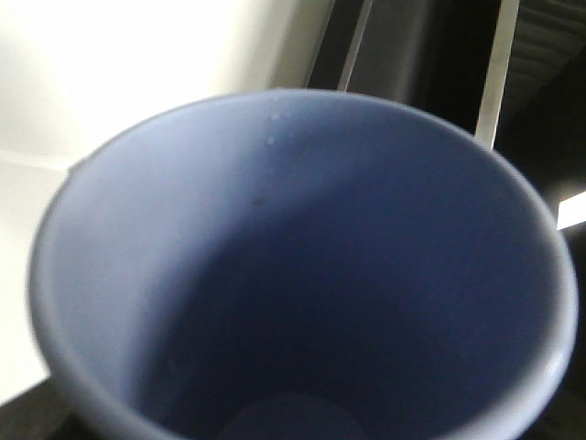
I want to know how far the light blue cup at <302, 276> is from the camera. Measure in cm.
Looks like 12.4 cm.
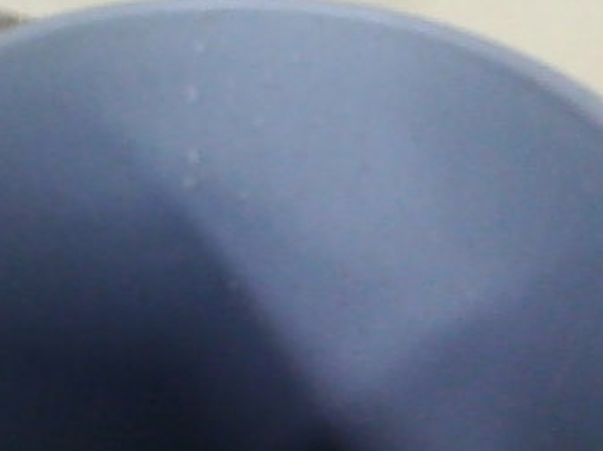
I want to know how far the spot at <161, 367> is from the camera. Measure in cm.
Looks like 12.5 cm.
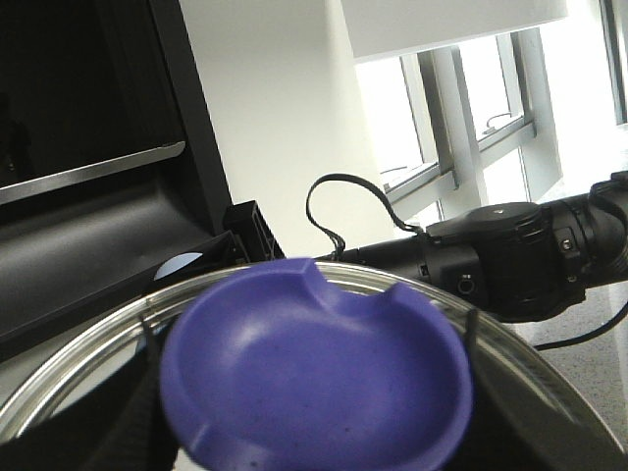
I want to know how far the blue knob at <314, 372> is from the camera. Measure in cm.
Looks like 10.4 cm.
